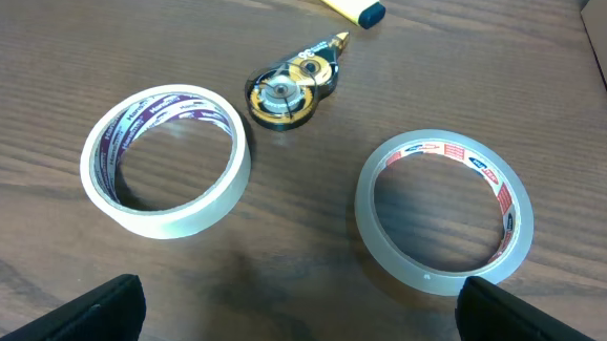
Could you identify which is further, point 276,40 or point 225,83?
point 276,40

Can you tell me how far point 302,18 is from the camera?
273 mm

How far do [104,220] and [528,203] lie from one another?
0.234m

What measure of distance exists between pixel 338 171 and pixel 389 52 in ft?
0.358

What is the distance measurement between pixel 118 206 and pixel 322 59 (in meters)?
0.157

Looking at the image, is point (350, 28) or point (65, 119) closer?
point (65, 119)

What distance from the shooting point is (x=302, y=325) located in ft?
0.537

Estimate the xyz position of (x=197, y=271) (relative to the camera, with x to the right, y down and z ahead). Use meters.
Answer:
(-0.055, 0.053, 0.176)

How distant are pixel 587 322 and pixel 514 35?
0.674 ft

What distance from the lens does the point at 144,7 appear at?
0.281m

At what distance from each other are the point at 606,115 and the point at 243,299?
0.844 feet

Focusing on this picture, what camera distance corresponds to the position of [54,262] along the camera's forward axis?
0.583ft

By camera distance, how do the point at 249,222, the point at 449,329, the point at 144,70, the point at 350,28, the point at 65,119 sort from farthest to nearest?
the point at 350,28 > the point at 144,70 > the point at 65,119 > the point at 249,222 > the point at 449,329

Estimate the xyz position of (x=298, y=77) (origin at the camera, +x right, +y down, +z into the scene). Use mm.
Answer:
(-3, -62, 226)

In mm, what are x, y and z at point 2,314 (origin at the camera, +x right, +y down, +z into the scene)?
(-150, 72, 165)

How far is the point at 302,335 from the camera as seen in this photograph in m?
0.162

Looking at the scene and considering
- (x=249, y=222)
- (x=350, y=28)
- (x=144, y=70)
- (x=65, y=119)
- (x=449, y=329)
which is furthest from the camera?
(x=350, y=28)

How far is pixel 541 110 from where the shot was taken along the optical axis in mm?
228

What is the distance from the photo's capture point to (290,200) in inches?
7.70

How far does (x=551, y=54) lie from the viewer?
0.254m

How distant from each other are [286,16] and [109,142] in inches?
6.51

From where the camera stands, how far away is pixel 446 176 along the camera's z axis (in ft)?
0.668

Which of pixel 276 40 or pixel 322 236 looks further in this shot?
pixel 276 40
